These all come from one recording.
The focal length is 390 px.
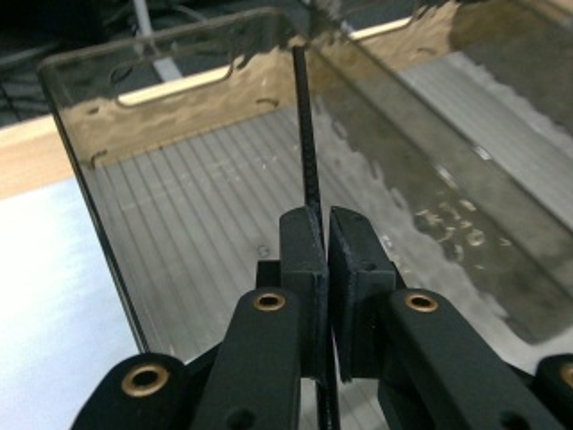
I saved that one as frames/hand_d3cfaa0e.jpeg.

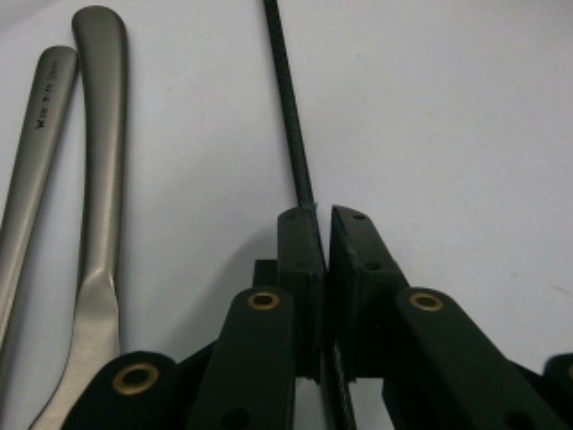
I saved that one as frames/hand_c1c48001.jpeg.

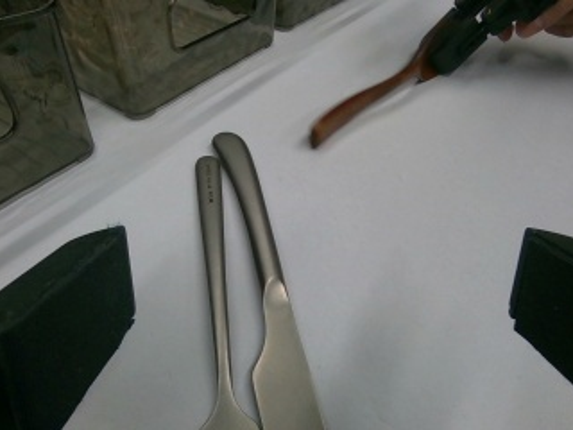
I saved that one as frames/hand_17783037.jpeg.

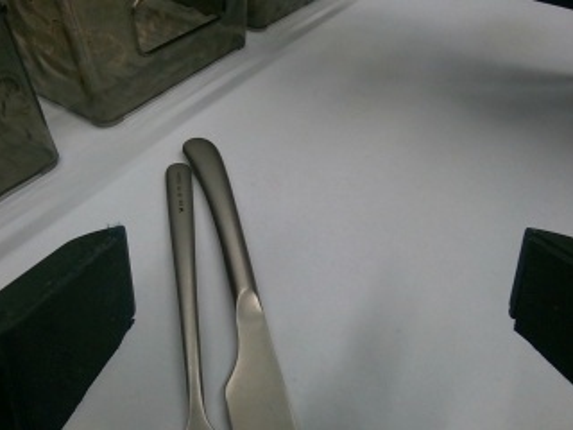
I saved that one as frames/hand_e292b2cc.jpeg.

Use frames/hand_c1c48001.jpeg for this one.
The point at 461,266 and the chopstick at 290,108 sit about 7.6 cm from each other.
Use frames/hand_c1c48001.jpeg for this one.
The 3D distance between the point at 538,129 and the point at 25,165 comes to 17.2 cm.
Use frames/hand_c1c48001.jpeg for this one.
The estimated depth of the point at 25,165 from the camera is 11.4 cm.
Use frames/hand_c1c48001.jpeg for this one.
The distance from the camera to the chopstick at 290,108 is 13.6 cm.
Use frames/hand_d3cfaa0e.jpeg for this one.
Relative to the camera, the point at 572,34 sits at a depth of 28.4 cm.
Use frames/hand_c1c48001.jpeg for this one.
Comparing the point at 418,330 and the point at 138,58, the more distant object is the point at 138,58.
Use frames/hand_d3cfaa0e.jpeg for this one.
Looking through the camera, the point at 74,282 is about 22.6 cm away.
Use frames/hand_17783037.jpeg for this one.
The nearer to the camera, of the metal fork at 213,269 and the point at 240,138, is the metal fork at 213,269.
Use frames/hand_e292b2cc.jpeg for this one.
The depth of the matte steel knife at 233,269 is 16.7 cm.
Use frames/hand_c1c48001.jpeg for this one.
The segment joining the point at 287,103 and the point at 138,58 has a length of 5.8 cm.
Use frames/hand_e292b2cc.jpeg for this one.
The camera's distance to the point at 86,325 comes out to 7.2 cm.
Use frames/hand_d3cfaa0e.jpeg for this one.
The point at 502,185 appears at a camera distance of 19.2 cm.
